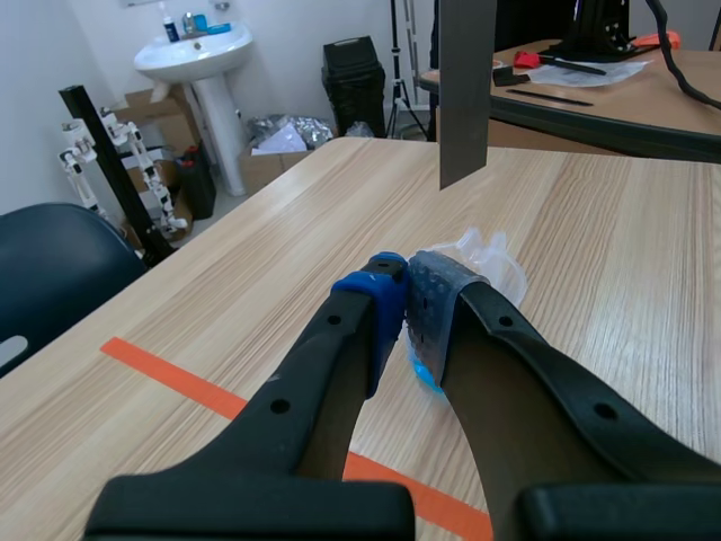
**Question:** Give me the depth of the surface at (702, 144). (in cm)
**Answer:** Roughly 57.2 cm

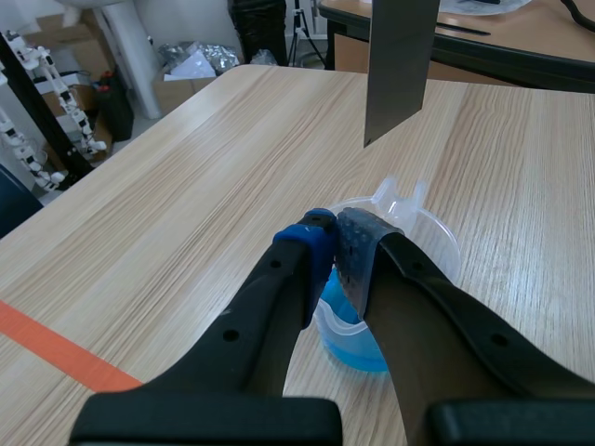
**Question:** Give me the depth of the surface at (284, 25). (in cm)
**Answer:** Roughly 212.8 cm

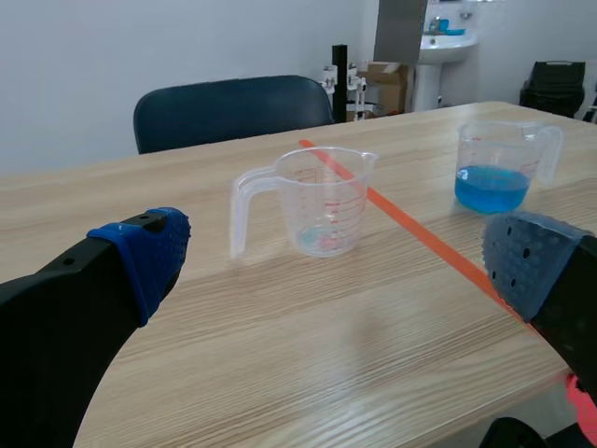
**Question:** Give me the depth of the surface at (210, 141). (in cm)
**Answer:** Roughly 80.4 cm

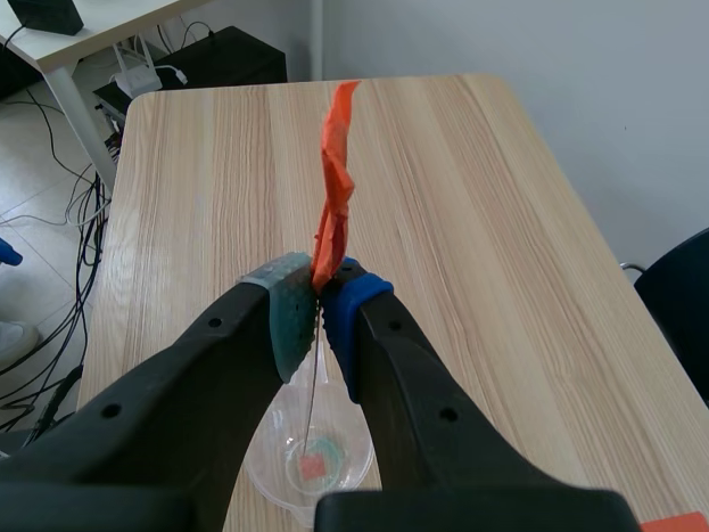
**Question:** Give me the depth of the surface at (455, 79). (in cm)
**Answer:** Roughly 73.0 cm

